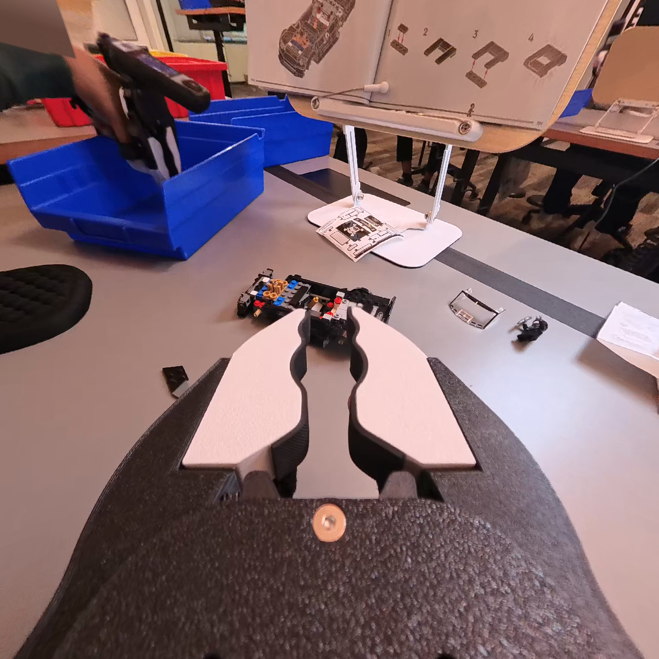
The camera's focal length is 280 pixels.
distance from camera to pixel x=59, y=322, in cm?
27.7 centimetres

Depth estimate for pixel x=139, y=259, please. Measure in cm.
37.5 centimetres

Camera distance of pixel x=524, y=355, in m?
0.282 metres

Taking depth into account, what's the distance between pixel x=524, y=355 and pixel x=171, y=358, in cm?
35.1 centimetres

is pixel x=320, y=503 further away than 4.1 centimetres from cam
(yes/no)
Yes

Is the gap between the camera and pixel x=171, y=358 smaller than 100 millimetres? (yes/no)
No

